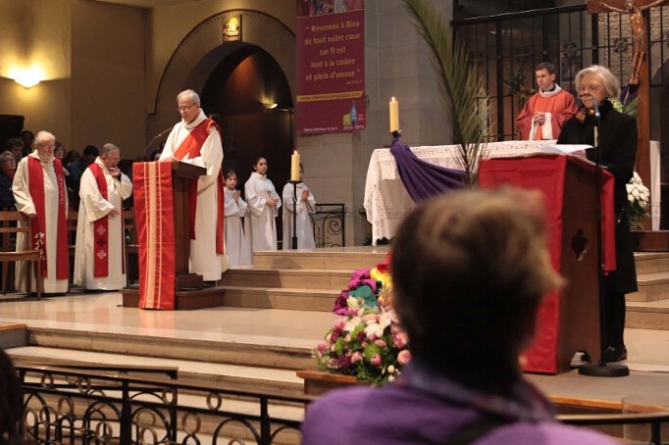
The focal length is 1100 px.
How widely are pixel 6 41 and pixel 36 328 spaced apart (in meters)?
11.9

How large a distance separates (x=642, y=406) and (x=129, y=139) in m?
16.1

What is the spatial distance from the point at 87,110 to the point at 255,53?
125 inches

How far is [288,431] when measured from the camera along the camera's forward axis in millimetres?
5411

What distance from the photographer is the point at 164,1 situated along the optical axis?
1937cm

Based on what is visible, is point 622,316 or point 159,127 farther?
point 159,127

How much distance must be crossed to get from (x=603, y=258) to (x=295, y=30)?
1168 cm

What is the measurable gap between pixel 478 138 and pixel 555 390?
3.86ft

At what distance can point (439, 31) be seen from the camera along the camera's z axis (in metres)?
4.66

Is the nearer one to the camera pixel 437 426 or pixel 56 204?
pixel 437 426

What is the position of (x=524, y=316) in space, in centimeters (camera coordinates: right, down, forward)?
(22, 11, 129)

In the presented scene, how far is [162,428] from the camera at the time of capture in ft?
19.4

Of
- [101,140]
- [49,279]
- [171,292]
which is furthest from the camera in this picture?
[101,140]

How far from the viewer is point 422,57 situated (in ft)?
50.7

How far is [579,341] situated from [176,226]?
181 inches

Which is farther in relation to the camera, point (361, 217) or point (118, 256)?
point (361, 217)

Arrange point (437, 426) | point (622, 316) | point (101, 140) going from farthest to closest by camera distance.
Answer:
point (101, 140)
point (622, 316)
point (437, 426)

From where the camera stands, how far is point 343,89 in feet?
50.8

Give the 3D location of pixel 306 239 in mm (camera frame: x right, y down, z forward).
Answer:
(-420, 255, 16497)

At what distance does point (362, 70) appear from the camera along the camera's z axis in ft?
50.4

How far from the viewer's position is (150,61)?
1981cm

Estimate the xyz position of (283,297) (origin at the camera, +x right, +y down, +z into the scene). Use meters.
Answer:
(-0.44, 0.64, 9.42)

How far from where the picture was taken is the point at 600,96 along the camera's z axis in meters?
5.86
